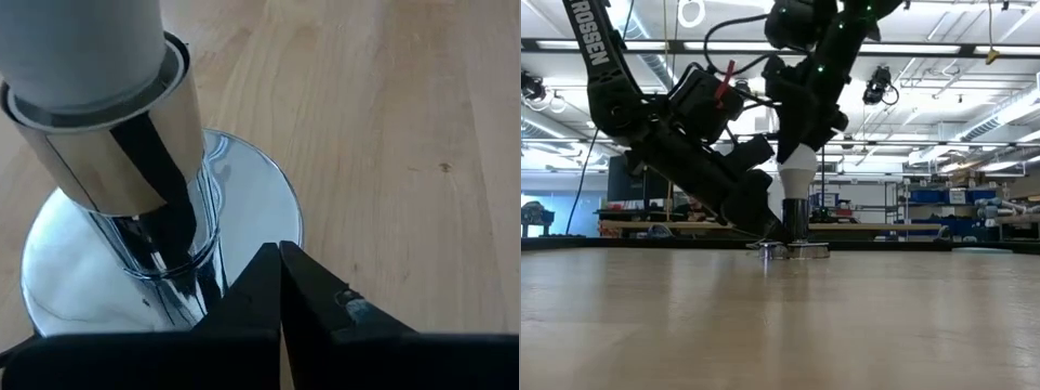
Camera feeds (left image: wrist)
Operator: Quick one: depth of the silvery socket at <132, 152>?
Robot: approx. 7.4 centimeters
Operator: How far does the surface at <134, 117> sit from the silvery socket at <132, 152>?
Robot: approx. 0.9 centimeters
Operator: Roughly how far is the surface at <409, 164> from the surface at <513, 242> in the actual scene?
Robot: approx. 5.6 centimeters
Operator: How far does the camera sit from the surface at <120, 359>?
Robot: approx. 3.5 centimeters
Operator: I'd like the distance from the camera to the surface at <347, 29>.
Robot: approx. 24.8 centimeters
